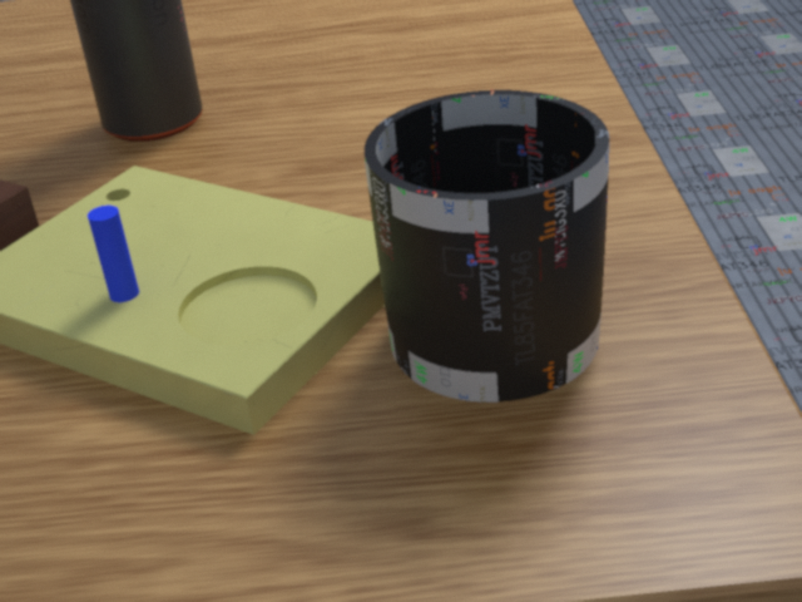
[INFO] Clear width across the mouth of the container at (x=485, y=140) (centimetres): 7.2
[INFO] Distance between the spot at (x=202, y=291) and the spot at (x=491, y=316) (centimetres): 12.7
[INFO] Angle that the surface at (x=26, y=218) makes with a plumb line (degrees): 0
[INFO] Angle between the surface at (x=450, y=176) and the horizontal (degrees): 89
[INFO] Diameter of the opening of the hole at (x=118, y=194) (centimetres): 1.1
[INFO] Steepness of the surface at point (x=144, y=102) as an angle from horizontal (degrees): 90
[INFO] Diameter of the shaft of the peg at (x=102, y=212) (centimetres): 1.1
